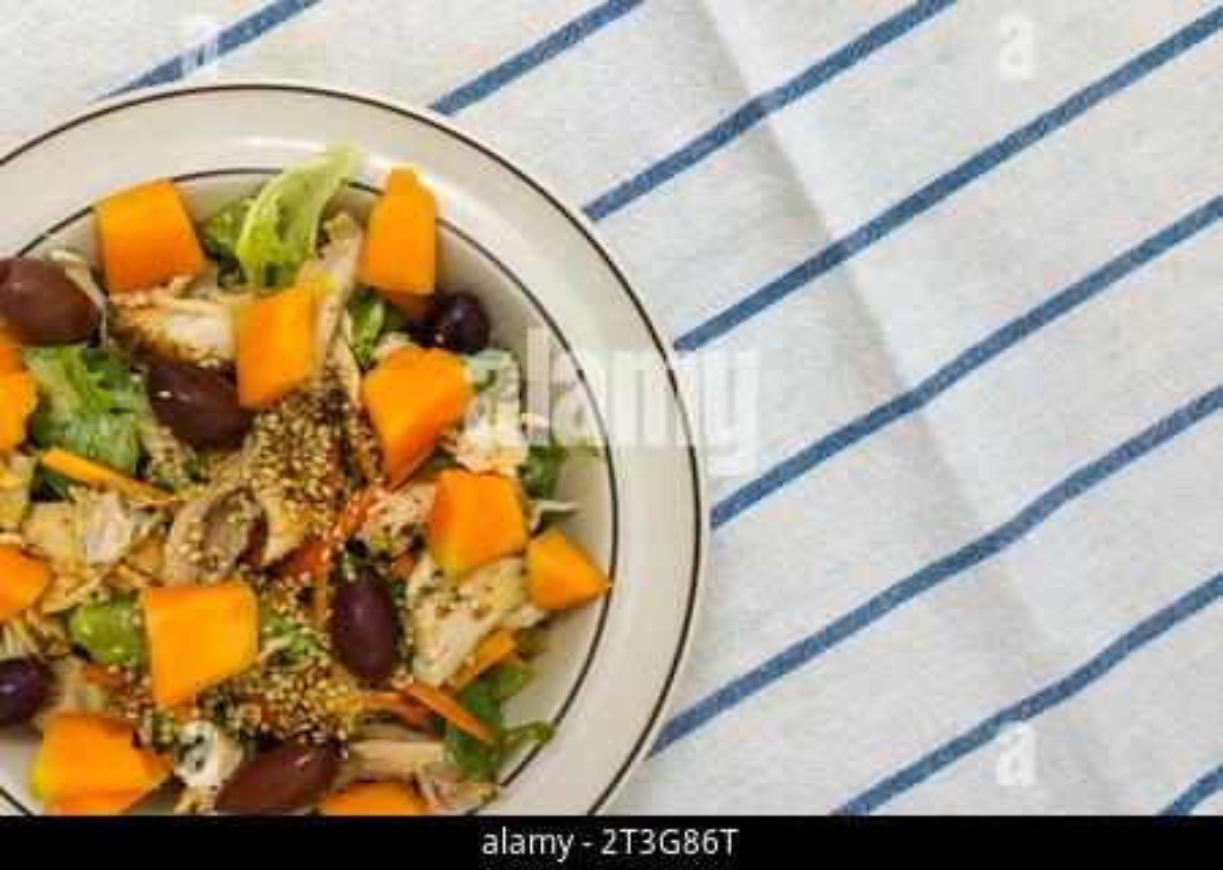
How wide must the gripper open to fit around the black kalamata olive near [281, 781], in millimeters?
Answer: 15 mm.
Please tell me how long the shredded chicken near [256, 496] is.
[a] 53 mm
[b] 28 mm
[c] 101 mm
[d] 191 mm
Answer: a
Report the point-to-point distance between the shredded chicken near [256, 496] and the orange melon cube near [93, 759].
[a] 25 mm
[b] 72 mm
[c] 42 mm
Answer: b
What's the overall length of the orange melon cube near [93, 759]?
[a] 16 mm
[b] 8 mm
[c] 30 mm
Answer: c
What's the straight distance from the green lettuce leaf near [292, 216] over to the black kalamata olive near [281, 781]?
[a] 133 mm
[b] 85 mm
Answer: a
How long does the black kalamata olive near [281, 781] measure from end to end?
[a] 31 mm
[b] 9 mm
[c] 17 mm
[d] 5 mm
Answer: a
